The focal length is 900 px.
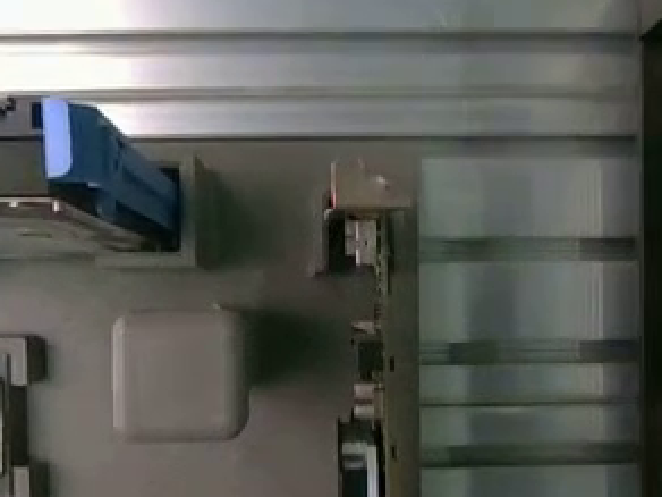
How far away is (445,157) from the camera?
0.346m

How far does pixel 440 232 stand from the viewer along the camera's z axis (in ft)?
1.130

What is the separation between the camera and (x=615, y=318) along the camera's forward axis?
1.121 feet

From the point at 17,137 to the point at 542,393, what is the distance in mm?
225

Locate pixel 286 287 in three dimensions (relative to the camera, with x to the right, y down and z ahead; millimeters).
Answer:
(-16, 15, 338)

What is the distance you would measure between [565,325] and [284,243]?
0.112 m

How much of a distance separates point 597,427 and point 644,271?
0.207 ft

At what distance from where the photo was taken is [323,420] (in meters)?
0.335

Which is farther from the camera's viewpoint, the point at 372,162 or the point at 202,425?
the point at 372,162

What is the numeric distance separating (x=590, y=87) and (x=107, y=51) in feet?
0.607

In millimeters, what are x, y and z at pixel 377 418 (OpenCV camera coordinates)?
(14, 51, 262)

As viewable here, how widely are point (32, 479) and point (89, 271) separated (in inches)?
3.13

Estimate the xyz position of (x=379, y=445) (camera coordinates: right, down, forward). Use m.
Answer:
(0.015, 0.059, 0.262)

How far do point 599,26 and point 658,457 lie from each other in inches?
6.50

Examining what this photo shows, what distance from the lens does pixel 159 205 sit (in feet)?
0.905

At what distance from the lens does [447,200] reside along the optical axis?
345mm

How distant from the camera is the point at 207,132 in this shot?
347 mm

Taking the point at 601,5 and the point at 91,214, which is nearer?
the point at 91,214

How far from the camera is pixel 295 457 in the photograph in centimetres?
33.4

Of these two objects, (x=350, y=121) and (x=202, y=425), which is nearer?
(x=202, y=425)

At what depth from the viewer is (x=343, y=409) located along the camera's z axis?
0.335 meters
